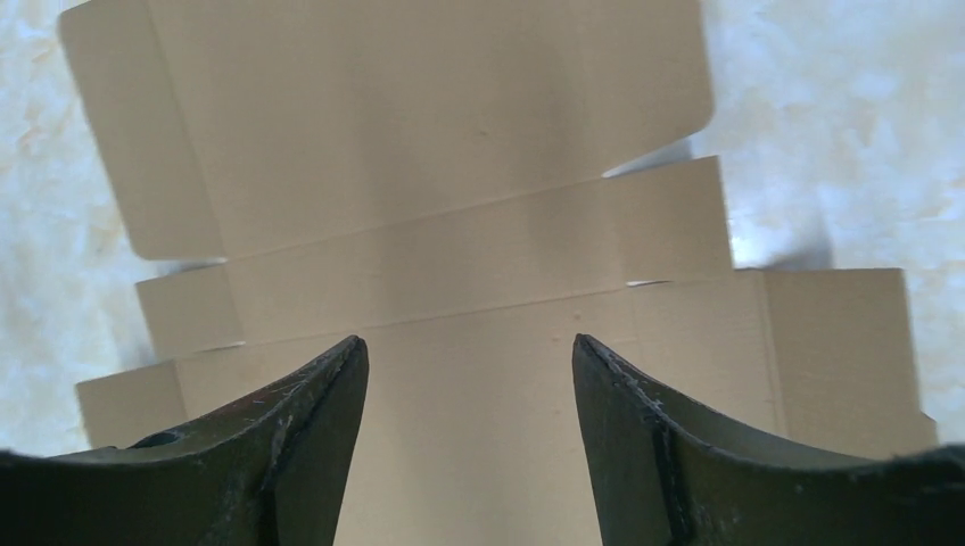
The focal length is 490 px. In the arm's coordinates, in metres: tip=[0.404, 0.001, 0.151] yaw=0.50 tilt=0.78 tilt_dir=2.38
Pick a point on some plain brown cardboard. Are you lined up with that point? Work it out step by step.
Plain brown cardboard: pixel (802, 332)
Spot straight below the gripper: (541, 284)
Error right in the image ≈ 0.127 m
Error up in the image ≈ -0.015 m
Image right, in the arm's axes = (cos(yaw), sin(yaw)) = (cos(0.50), sin(0.50)) = (0.878, 0.479)
Image up, in the arm's axes = (-sin(yaw), cos(yaw)) = (-0.479, 0.878)
Move = error right * image right + error up * image up = 0.127 * (0.878, 0.479) + (-0.015) * (-0.479, 0.878) = (0.119, 0.048) m
Target = tip + move = (0.404, 0.001) + (0.119, 0.048) = (0.523, 0.049) m
Distance to move = sqrt(0.119^2 + 0.048^2) = 0.128 m
Lined up (within 0.02 m)? 0.128 >= 0.02, so no
